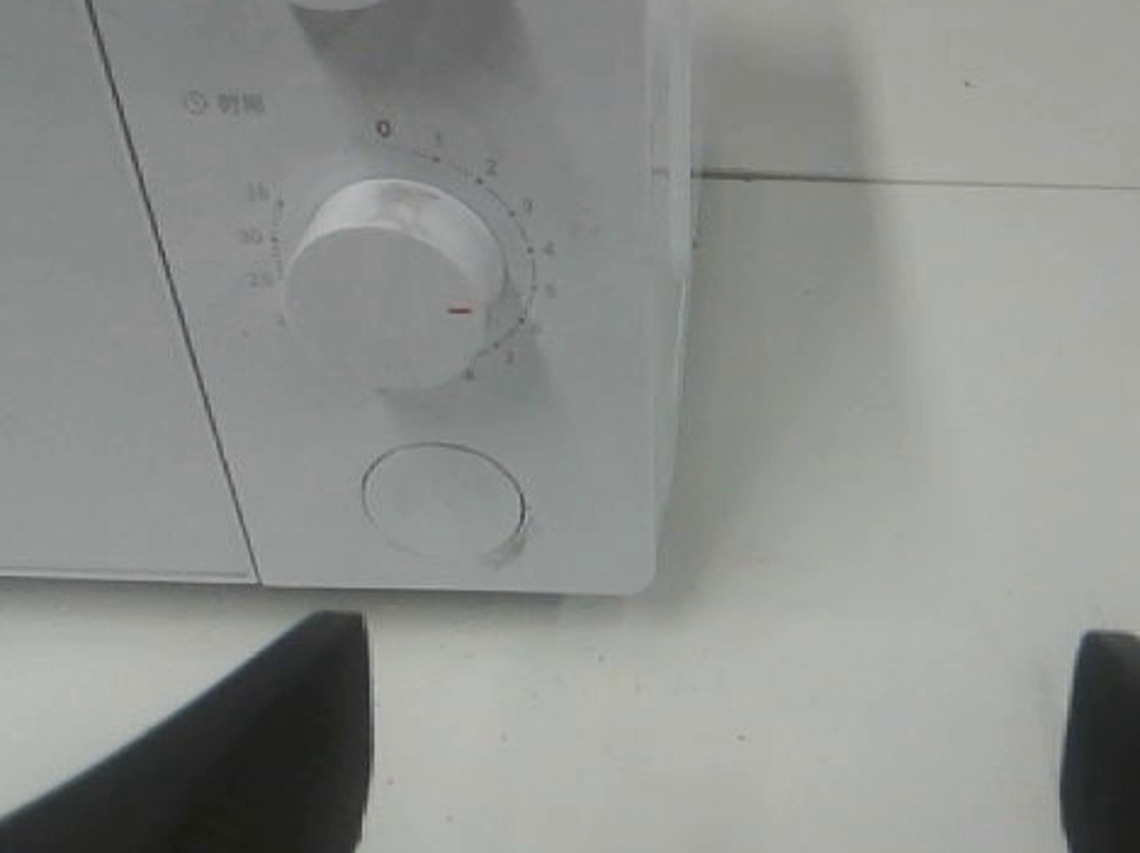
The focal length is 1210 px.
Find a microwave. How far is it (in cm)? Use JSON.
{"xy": [324, 132], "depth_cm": 21.8}
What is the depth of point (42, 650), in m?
0.296
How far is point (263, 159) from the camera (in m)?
0.222
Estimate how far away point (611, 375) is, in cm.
25.1
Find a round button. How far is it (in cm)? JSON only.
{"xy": [443, 501], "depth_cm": 27.2}
